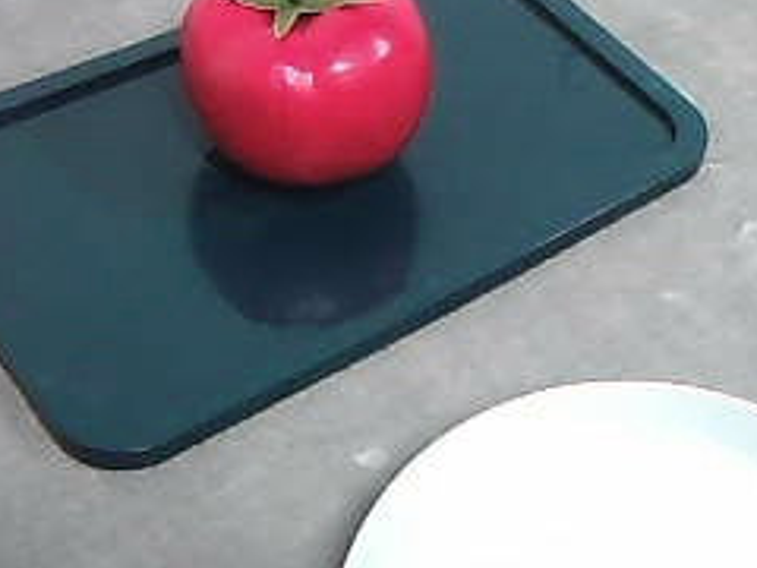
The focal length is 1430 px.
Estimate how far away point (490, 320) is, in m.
0.481
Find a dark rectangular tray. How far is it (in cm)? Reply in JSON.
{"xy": [159, 291], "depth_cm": 46.8}
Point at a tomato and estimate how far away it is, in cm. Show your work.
Pixel: (304, 45)
Opposite edges: (202, 116), (417, 9)
Span in the image = √((417 - 202)² + (116 - 9)²) = 240 px
Physical span ≈ 8.1 cm
Distance from the camera = focal length × physical span / span in the image = 1430 × 8.1 / 240 = 48.3 cm
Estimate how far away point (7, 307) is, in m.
0.456
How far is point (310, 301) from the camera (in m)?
0.473
